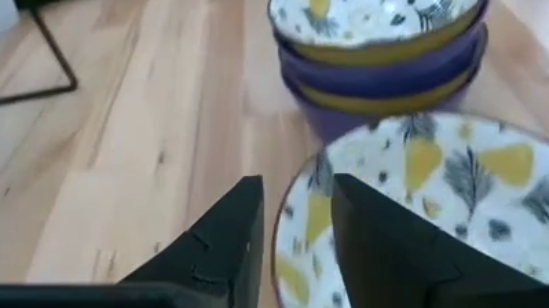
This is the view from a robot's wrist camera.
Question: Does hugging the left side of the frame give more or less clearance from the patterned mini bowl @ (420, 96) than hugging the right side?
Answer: more

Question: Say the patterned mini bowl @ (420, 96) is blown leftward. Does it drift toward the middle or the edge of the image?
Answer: the middle

